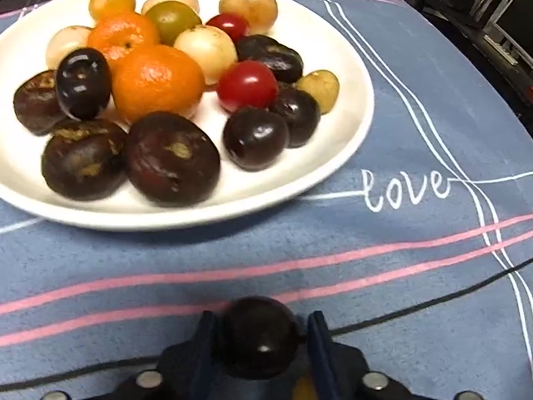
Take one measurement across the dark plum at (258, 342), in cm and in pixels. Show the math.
Actual size ~ 3.2 cm
Edges: (255, 380), (262, 296)
Size in the image = sqrt((262 - 255)**2 + (380 - 296)**2) = 84 px
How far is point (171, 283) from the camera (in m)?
0.131
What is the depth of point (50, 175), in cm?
11.2
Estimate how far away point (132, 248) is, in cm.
13.3
